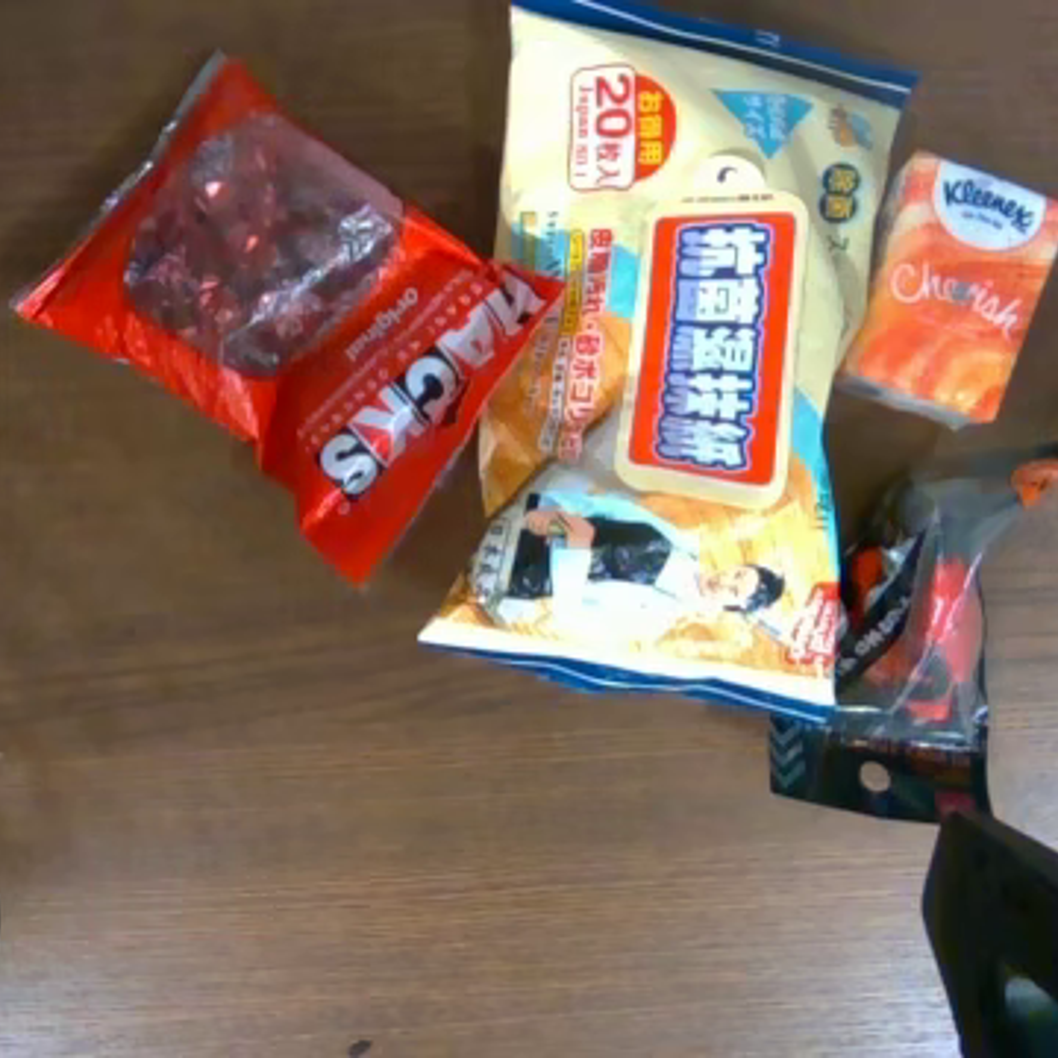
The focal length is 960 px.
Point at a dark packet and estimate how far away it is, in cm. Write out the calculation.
Position in the image: (891, 762)
Edge pixels: (869, 812), (961, 459)
Apparent size = √((961 − 869)² + (812 − 459)²) = 365 px
Actual size ≈ 11.9 cm
Distance from the camera = focal length × actual size / apparent size = 960 × 11.9 / 365 = 31.3 cm
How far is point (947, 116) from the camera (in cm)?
33.0
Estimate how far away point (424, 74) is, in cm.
33.4
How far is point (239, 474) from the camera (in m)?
0.337
